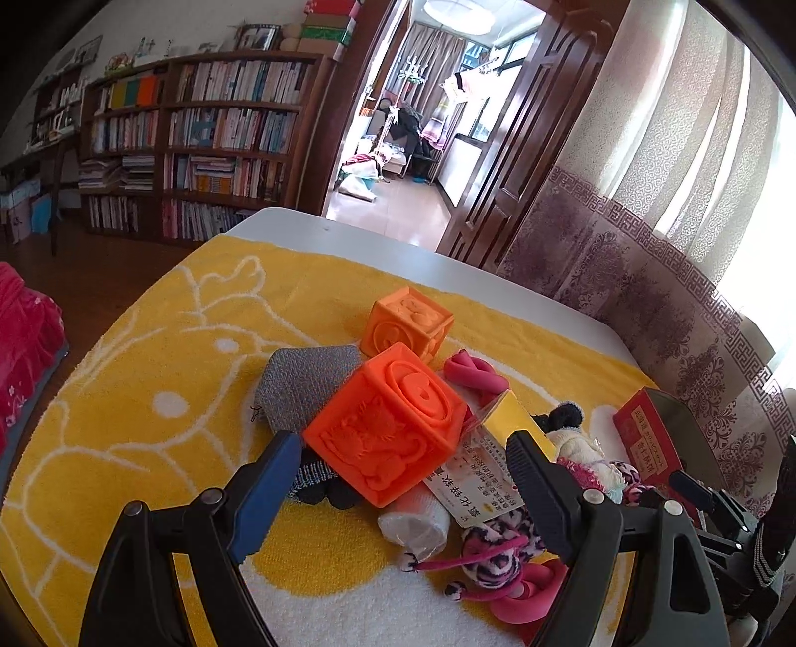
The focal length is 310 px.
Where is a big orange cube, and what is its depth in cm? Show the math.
Location: (393, 421)
Edge pixels: (345, 383), (434, 469)
Size in the image = √((434 - 345)² + (469 - 383)²) = 124 px
Real size ≈ 5.2 cm
Depth = focal length · real size / size in the image = 310 · 5.2 / 124 = 13.0 cm
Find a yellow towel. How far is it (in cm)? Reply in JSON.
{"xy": [150, 418], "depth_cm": 14.7}
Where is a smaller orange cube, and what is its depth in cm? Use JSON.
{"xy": [407, 317], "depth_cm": 24.4}
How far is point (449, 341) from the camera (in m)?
0.32
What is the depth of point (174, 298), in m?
0.23
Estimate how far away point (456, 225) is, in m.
1.52
